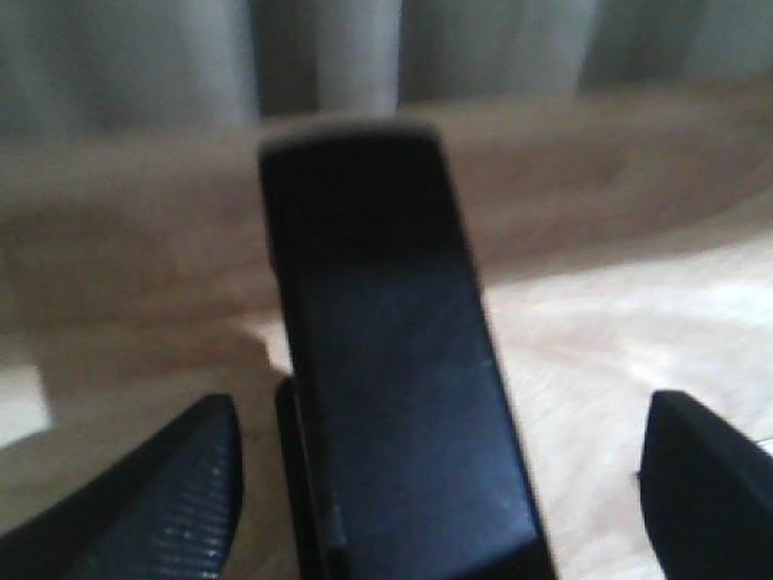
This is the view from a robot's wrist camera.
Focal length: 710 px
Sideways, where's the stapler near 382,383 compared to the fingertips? 0.011 meters to the left
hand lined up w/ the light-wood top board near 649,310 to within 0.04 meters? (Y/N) N
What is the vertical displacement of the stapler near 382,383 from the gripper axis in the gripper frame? 0.004 meters up
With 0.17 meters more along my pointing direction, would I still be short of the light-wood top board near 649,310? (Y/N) N
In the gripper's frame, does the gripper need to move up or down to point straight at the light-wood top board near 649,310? down
